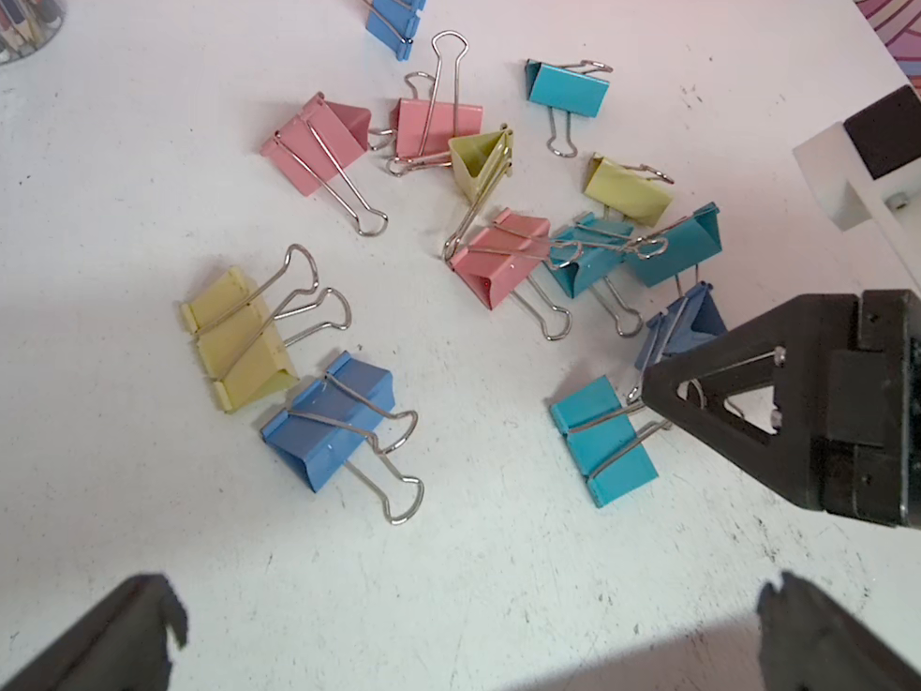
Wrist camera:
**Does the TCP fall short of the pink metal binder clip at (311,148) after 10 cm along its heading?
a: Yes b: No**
a: Yes

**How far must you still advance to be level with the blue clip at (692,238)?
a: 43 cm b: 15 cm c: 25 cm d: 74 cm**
c: 25 cm

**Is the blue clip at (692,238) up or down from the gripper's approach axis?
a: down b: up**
a: down

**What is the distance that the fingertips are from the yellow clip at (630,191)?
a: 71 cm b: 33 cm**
b: 33 cm

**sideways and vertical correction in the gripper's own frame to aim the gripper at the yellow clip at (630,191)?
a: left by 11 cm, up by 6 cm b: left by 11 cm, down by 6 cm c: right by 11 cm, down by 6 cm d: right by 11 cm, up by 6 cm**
c: right by 11 cm, down by 6 cm

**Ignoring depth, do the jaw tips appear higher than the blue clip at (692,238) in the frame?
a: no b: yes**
a: no

